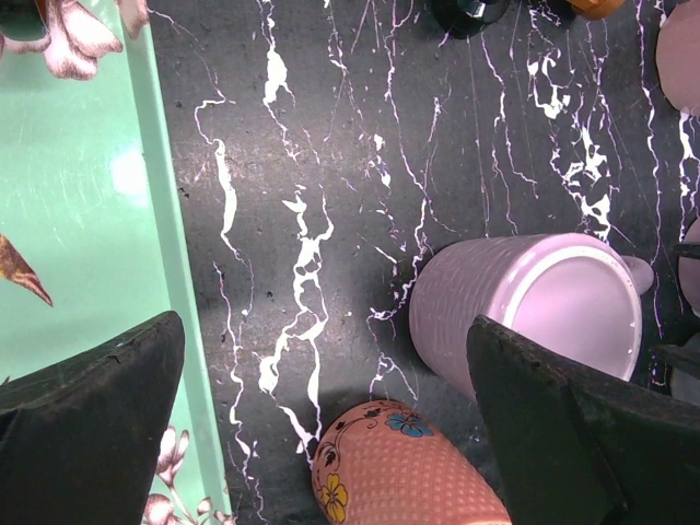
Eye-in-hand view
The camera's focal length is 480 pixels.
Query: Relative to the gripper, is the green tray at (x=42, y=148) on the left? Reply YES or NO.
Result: YES
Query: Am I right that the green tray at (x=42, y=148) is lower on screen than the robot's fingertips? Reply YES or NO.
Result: NO
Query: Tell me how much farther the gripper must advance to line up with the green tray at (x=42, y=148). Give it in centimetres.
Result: 9.6
